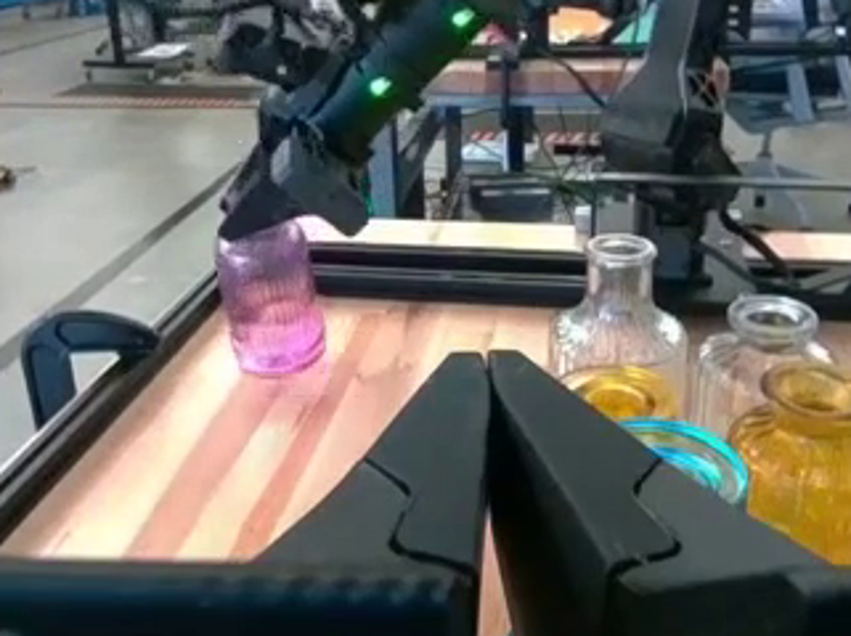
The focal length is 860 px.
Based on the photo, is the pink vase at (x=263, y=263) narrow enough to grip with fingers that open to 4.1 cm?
no
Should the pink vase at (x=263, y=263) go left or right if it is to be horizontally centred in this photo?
right
